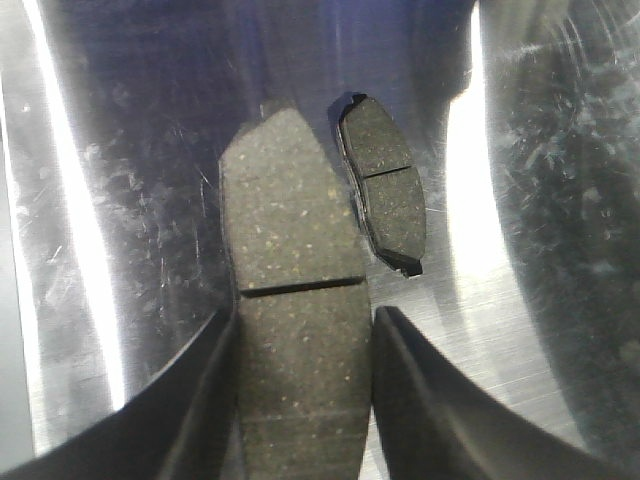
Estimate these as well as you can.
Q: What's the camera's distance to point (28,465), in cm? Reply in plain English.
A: Point (28,465) has a depth from the camera of 6.0 centimeters.
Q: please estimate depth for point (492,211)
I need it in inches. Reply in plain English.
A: Seen from the camera, point (492,211) lies at a depth of 11.4 inches.
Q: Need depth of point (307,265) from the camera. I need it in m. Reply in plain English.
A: From the viewpoint of this photo, point (307,265) is 0.121 meters away.
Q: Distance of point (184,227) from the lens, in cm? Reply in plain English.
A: Point (184,227) appears at a camera distance of 26.8 centimeters.
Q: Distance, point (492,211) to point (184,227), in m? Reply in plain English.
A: Going straight from point (492,211) to point (184,227) covers 0.177 meters.
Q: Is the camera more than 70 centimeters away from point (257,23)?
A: No
